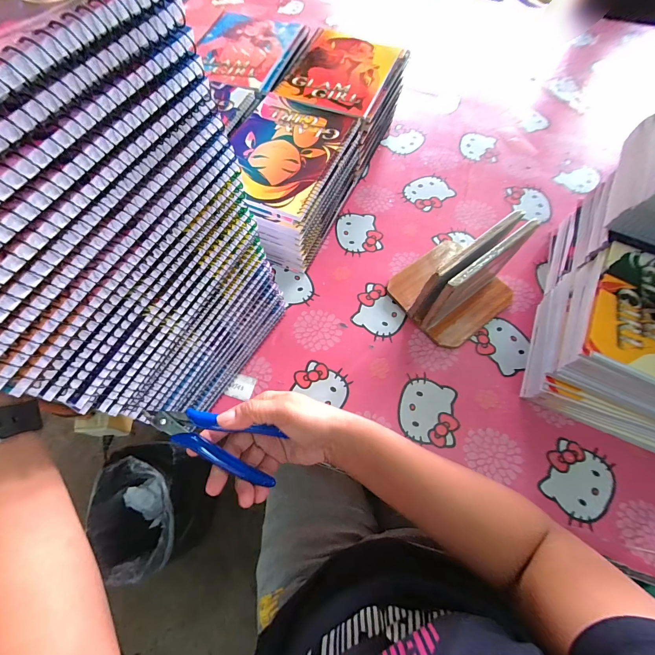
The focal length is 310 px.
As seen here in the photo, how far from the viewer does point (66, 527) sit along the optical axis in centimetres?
23.0

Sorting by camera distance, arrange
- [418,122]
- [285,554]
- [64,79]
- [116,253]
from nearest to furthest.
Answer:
[64,79] < [116,253] < [285,554] < [418,122]

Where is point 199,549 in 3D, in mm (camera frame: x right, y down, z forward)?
(-413, 715, 1009)

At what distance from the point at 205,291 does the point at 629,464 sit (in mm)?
503

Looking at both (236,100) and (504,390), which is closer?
(504,390)

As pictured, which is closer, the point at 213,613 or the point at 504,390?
the point at 504,390

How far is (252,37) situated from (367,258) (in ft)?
1.431

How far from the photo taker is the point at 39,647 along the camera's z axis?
19.7cm

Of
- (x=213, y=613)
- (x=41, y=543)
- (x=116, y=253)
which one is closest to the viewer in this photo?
(x=116, y=253)

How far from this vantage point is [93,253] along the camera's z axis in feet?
0.527

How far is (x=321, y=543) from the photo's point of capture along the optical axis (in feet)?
1.438

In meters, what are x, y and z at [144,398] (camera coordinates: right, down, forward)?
(-0.153, 0.059, 0.261)

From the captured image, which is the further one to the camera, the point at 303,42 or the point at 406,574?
the point at 303,42

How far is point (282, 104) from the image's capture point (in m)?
0.460

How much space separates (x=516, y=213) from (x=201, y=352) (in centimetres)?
39.0

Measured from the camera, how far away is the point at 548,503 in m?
0.354

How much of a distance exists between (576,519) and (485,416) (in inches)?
5.40

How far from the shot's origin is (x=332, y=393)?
40.3 cm

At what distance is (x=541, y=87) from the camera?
678 millimetres

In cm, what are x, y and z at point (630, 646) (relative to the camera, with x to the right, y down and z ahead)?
(17.2, 18.1, 17.7)

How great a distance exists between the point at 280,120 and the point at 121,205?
36.7 cm

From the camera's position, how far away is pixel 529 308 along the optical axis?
45.4 cm
